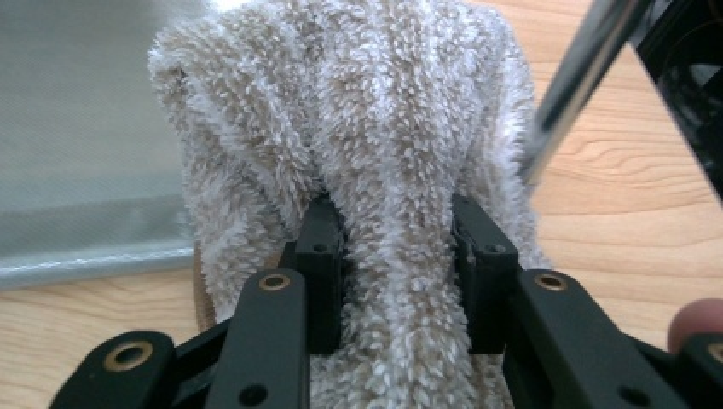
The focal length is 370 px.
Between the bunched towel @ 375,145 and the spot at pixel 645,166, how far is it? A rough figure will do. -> 5 inches
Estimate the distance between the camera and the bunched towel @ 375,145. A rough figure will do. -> 3 inches
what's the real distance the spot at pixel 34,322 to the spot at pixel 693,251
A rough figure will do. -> 8 inches
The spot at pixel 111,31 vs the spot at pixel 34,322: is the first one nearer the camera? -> nope
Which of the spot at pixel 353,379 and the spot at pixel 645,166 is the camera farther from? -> the spot at pixel 645,166
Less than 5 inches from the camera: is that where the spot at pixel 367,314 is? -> yep
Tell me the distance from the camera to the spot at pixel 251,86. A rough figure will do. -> 4 inches
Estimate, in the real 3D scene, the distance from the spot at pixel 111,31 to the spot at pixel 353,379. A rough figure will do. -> 8 inches
